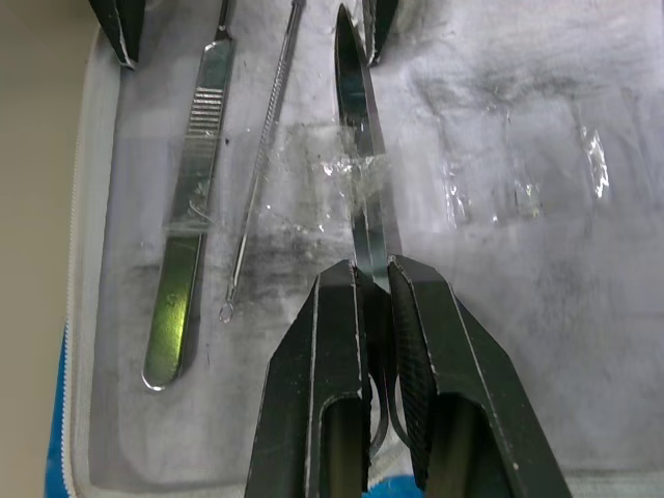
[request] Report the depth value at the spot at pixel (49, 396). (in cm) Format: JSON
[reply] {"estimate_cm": 9.9}
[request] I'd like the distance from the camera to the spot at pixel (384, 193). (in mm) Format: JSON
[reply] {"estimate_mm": 106}
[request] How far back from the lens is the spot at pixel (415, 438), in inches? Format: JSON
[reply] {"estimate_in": 2.7}
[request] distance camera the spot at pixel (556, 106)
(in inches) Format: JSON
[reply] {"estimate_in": 4.4}
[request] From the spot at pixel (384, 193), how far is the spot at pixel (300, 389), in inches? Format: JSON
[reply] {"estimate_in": 2.4}
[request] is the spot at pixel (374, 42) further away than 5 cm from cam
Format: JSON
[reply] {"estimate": true}
